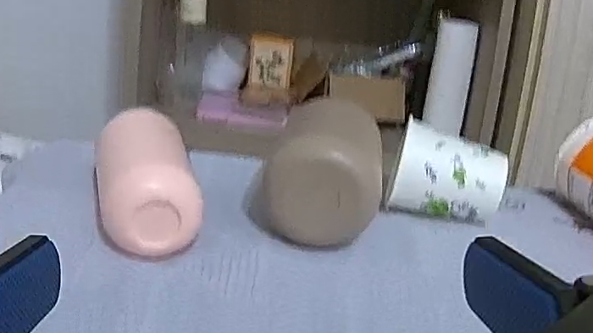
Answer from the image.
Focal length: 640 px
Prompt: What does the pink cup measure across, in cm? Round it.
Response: 5

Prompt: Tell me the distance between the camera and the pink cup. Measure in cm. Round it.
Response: 34

